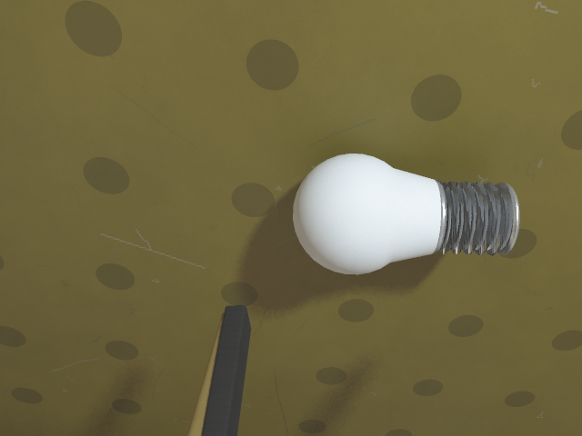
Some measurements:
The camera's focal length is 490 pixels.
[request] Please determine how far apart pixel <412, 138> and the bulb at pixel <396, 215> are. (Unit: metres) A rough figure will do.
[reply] 0.04
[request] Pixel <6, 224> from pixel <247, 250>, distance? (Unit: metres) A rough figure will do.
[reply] 0.10
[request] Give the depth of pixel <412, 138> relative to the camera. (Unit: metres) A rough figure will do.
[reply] 0.17
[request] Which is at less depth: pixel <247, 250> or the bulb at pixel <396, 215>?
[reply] bulb at pixel <396, 215>
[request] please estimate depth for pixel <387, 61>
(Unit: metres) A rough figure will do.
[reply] 0.15
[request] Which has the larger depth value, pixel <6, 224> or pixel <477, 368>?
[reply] pixel <477, 368>
